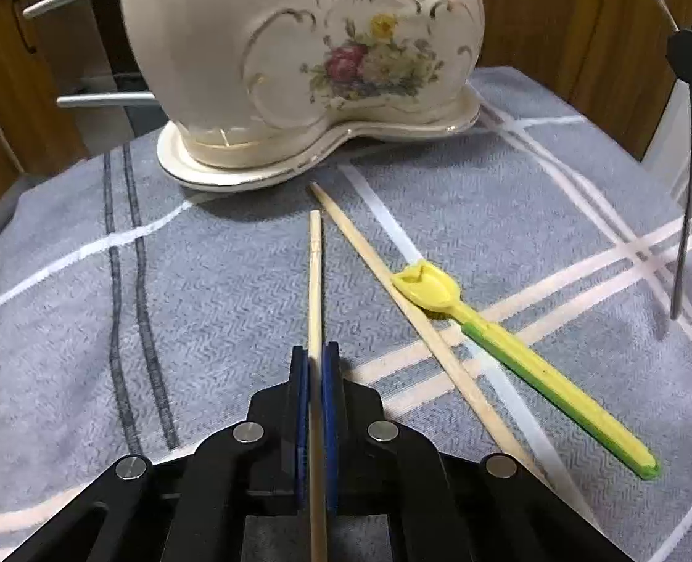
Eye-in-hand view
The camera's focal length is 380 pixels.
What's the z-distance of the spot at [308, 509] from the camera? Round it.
Measured from the camera, the spot at [308, 509] is 4 inches away.
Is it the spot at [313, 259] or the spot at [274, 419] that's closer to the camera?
Of the spot at [274, 419] and the spot at [313, 259], the one nearer the lens is the spot at [274, 419].
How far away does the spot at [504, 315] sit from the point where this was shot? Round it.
Measured from the camera, the spot at [504, 315] is 6 inches away.
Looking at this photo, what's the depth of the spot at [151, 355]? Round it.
Relative to the camera, the spot at [151, 355] sits at a depth of 5 inches.
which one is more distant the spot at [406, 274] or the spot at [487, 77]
Between the spot at [406, 274] and the spot at [487, 77], the one lying at greater depth is the spot at [487, 77].
